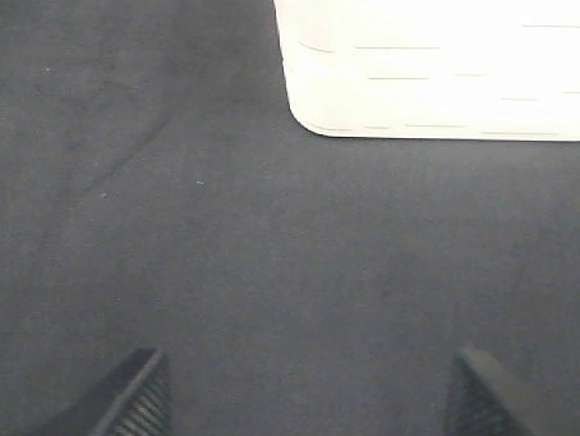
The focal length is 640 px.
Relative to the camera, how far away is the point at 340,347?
34.0cm

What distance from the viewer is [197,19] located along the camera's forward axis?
0.49 m

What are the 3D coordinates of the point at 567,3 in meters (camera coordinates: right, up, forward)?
(0.137, 0.106, 0.316)

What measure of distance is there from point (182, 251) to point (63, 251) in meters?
0.07

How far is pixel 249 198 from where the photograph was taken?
0.40 m

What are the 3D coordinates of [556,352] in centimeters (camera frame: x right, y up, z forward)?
(14.1, -7.1, 33.5)

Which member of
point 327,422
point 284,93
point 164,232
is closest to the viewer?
point 327,422

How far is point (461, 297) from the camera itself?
0.35 metres

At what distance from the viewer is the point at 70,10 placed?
0.50m

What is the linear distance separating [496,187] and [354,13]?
14.5 centimetres

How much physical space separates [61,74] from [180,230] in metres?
0.16

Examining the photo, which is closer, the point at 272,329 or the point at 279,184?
the point at 272,329

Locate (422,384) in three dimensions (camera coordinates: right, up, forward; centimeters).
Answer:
(6.8, -8.6, 32.8)

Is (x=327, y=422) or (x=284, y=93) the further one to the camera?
(x=284, y=93)

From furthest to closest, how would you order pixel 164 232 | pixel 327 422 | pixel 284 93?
pixel 284 93
pixel 164 232
pixel 327 422

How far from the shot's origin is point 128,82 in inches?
17.92

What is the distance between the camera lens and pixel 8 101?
447mm

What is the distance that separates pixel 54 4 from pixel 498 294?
39.2 cm

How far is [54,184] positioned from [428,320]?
24.3 cm

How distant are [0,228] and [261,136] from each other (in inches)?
6.64

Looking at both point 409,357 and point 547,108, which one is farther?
point 547,108

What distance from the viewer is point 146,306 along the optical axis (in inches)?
14.08

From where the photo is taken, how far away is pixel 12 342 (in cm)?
34.8
